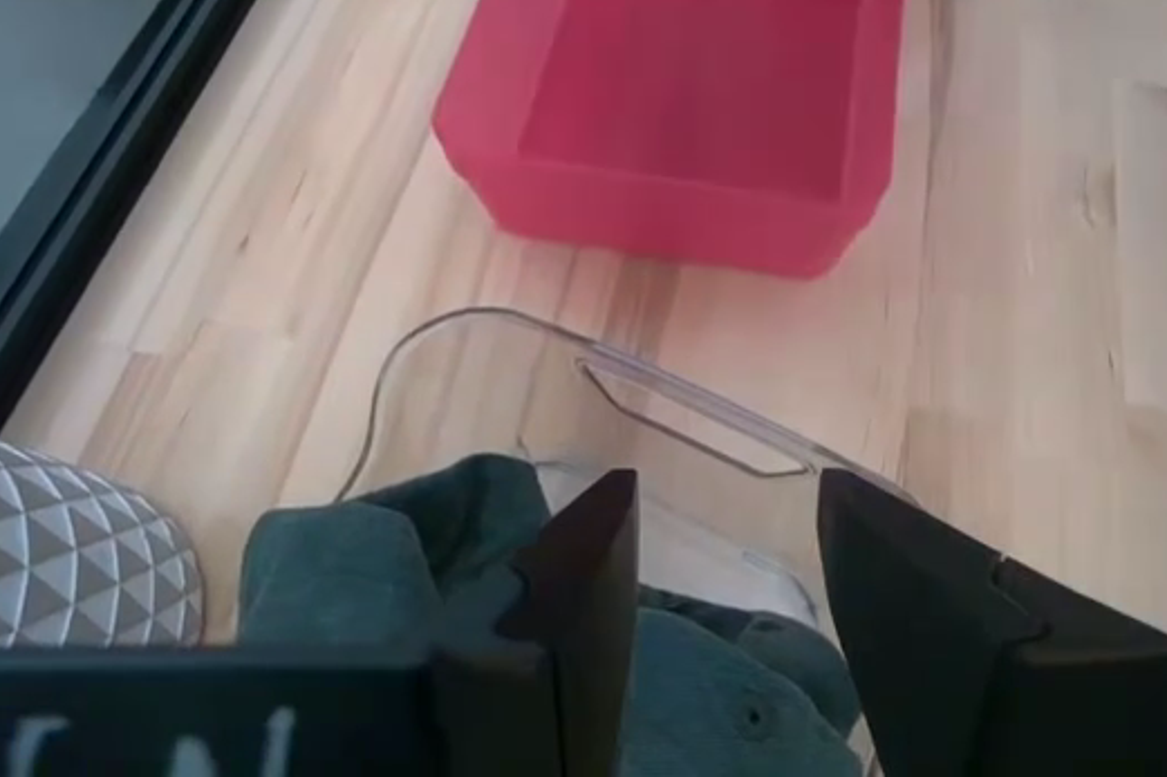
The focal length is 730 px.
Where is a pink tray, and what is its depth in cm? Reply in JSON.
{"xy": [664, 119], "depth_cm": 37.2}
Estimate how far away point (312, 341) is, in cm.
32.3
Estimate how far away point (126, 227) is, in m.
0.349
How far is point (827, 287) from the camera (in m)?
0.335
